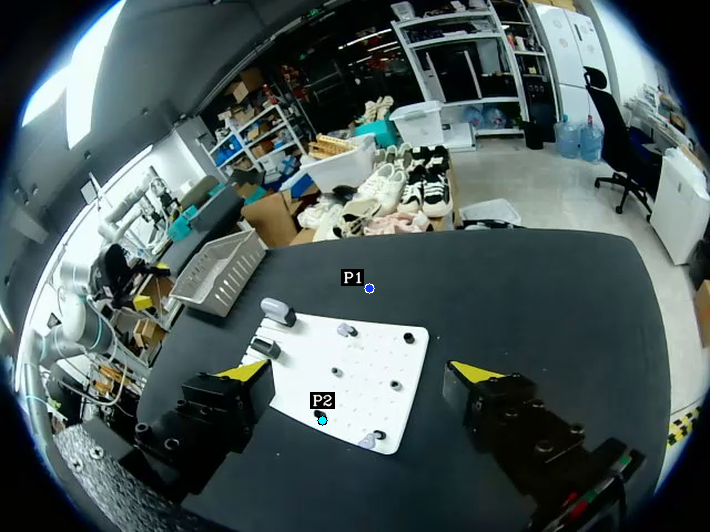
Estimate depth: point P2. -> It's roughly 24.6 cm from the lens.
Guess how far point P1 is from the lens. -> I'd say 37.1 cm.
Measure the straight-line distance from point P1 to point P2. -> About 21.1 cm, straight-line.
